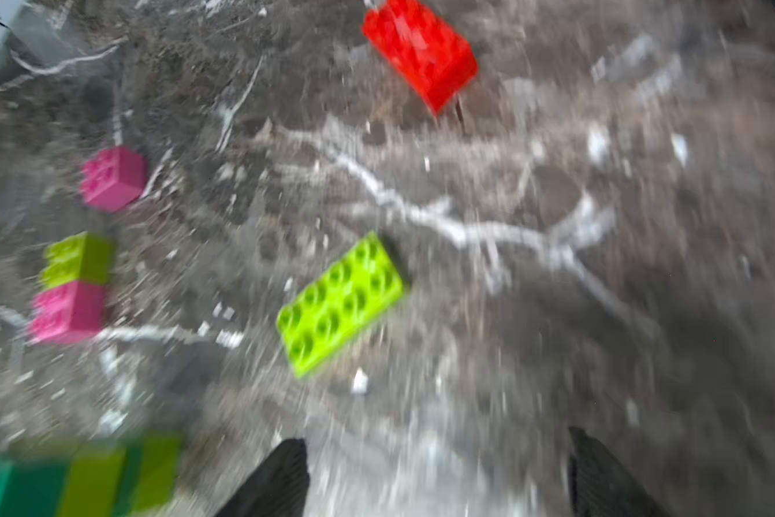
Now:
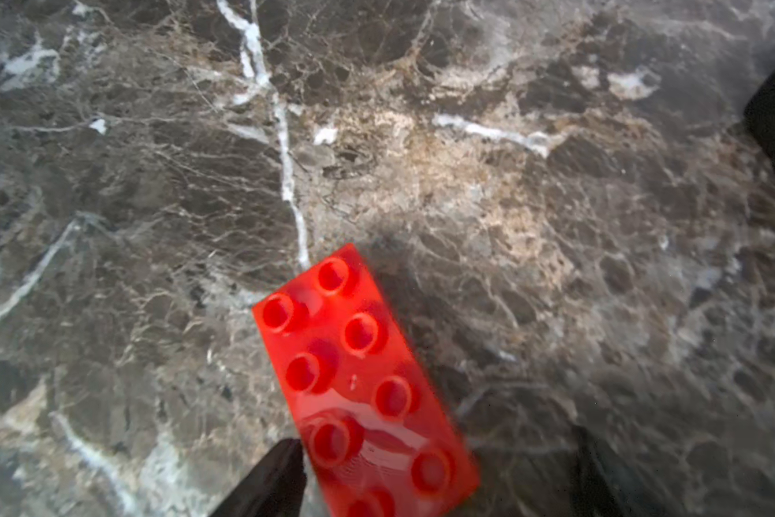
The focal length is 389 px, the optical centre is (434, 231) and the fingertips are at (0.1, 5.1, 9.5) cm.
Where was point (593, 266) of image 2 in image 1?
out of view
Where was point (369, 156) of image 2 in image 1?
out of view
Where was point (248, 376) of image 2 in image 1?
[363, 79]
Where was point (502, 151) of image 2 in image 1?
out of view
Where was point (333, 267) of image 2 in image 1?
out of view
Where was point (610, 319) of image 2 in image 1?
out of view
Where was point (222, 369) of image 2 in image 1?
[350, 82]
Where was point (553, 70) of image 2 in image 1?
out of view
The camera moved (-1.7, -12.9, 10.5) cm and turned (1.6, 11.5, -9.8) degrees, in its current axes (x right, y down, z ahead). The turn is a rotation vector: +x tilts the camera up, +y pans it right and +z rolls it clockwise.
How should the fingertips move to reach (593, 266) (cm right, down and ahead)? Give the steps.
In image 1: out of view, so can't triangulate
Estimated depth ≈ 11.5 cm
Right of the camera = (x − centre x) × depth / focal length = (593 − 434) × 11.5 / 389 = 4.7 cm
Down from the camera = (y − centre y) × depth / focal length = (266 − 231) × 11.5 / 389 = 1.0 cm
From the fingertips = (right, down, depth) − fingertips = (4.7, 1.0, 11.5) − (0.1, 5.1, 9.5) = (4.6, -4.1, 2.0) cm
Is that point where the fingertips would close? no
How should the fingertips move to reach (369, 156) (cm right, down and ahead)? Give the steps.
In image 1: out of view, so can't triangulate
Estimated depth ≈ 13.9 cm
Right of the camera ≈ -2.3 cm
Down from the camera ≈ -2.5 cm
From the fingertips = (right, down, depth) − fingertips = (-2.3, -2.5, 13.9) − (0.1, 5.1, 9.5) = (-2.4, -7.6, 4.4) cm
Is that point where the fingertips would close? no
